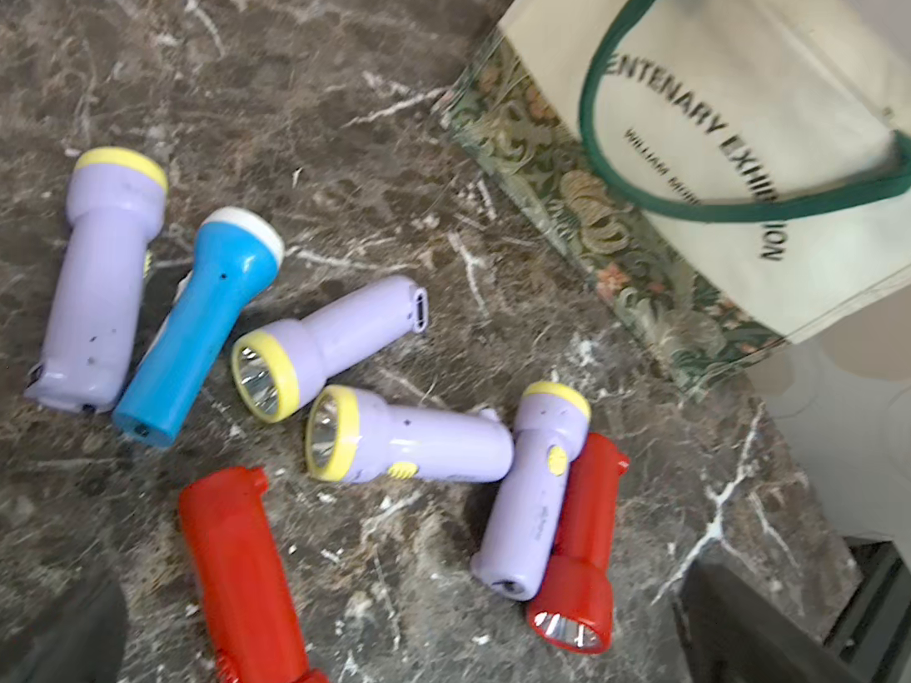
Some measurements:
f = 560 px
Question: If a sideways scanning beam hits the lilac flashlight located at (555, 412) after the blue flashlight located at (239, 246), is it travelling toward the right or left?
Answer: right

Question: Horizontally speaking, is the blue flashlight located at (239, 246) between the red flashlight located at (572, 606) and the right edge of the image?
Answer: no

